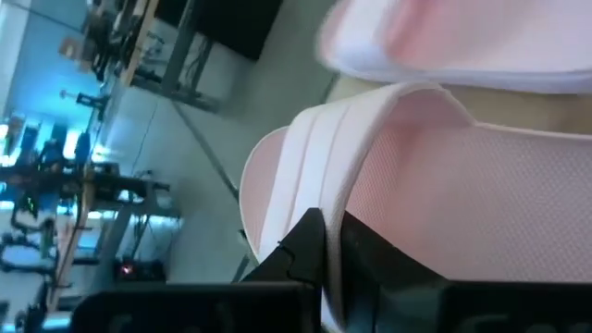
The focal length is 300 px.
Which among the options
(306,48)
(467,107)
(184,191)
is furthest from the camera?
(184,191)

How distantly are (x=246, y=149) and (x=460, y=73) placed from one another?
210.7cm

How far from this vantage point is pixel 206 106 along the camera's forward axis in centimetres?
280.1

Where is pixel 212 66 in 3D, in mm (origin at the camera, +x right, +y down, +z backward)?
(-828, -991, -2863)

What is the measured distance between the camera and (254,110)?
227.4 cm

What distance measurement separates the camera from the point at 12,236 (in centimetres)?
290.8

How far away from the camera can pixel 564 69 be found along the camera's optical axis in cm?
17.5

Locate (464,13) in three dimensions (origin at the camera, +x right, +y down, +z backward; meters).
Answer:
(0.129, -0.122, -0.231)

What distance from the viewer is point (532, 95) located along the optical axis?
0.21m

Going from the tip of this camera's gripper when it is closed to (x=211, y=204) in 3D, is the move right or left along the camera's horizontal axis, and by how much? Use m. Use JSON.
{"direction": "left", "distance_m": 0.726}

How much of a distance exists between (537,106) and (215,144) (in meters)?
2.54

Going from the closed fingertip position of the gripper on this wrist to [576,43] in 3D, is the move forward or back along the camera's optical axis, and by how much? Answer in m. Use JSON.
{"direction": "forward", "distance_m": 0.065}

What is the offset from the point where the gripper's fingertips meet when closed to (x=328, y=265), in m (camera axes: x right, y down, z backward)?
(-0.001, 0.010, 0.020)

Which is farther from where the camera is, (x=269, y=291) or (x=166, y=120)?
(x=166, y=120)

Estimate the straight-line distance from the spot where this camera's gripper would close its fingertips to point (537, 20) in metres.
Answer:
0.20

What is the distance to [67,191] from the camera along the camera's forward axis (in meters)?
2.84

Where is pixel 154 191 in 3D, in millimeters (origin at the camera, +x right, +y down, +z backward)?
(-1491, 232, -3095)

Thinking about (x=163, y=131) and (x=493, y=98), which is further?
(x=163, y=131)

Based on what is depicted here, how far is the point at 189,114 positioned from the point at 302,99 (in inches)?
62.28

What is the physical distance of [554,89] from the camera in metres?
0.19

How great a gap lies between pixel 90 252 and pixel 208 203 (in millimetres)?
1635

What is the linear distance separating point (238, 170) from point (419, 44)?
2115mm

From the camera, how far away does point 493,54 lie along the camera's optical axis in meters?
0.21

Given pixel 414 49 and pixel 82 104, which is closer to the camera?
pixel 414 49

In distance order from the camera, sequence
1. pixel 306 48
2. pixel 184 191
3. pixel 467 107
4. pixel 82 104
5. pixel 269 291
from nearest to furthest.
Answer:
pixel 269 291 → pixel 467 107 → pixel 306 48 → pixel 184 191 → pixel 82 104

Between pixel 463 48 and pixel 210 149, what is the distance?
8.380 ft

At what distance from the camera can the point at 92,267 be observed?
303.3 cm
